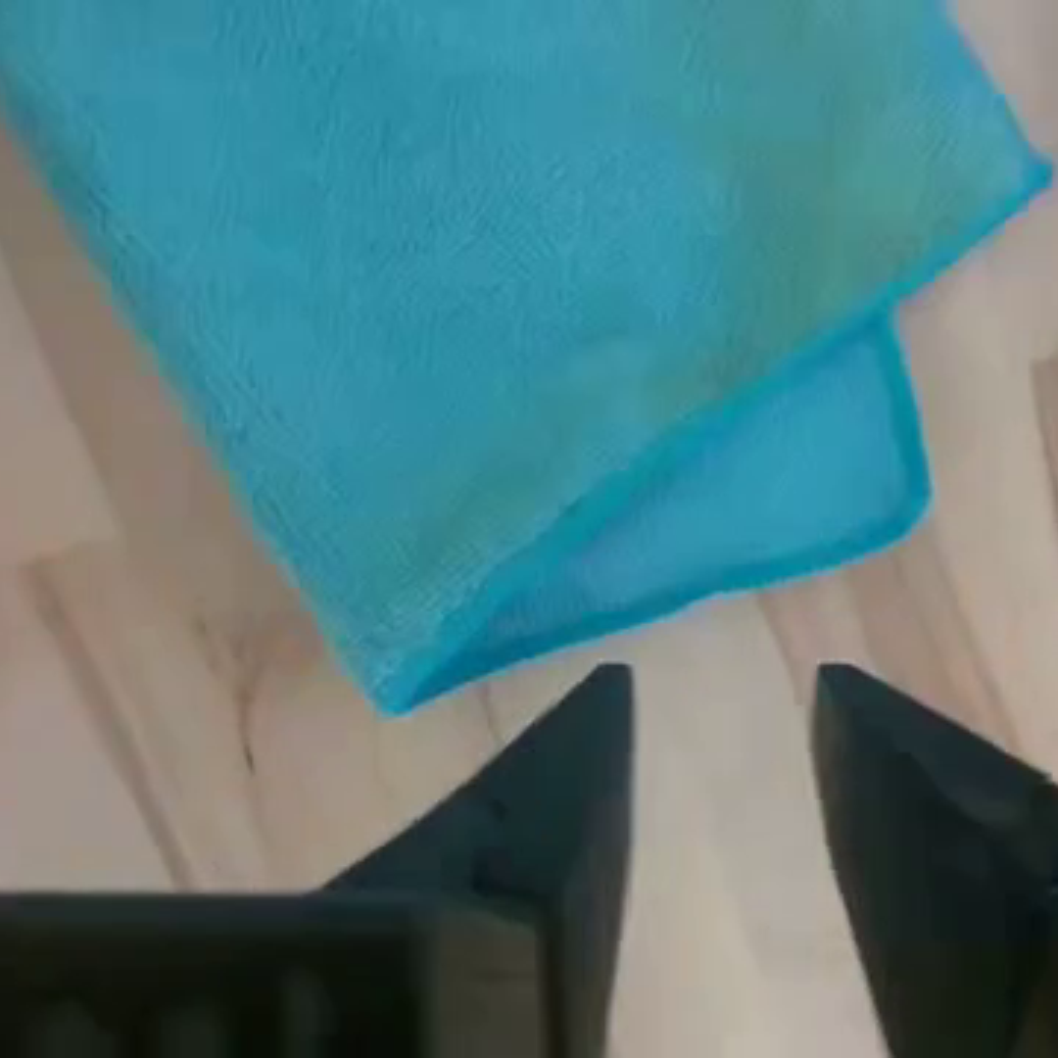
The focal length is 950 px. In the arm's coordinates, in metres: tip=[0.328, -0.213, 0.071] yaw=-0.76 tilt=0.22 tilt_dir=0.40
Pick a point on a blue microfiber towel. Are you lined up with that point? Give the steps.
Blue microfiber towel: at (515, 239)
Where the gripper would land: (651, 566)
Error right in the image ~ -0.025 m
Error up in the image ~ 0.061 m
Image right, in the arm's axes = (cos(yaw), sin(yaw)) = (cos(-0.76), sin(-0.76)) = (0.725, -0.689)
Image up, in the arm's axes = (-sin(yaw), cos(yaw)) = (0.689, 0.725)
Move = error right * image right + error up * image up = -0.025 * (0.725, -0.689) + 0.061 * (0.689, 0.725) = (0.024, 0.061) m
Goal = tip + move = (0.328, -0.213) + (0.024, 0.061) = (0.352, -0.152) m
Length of the move = sqrt(0.024**2 + 0.061**2) = 0.066 m
Lined up (within 0.02 m)? 0.066 >= 0.02, so no
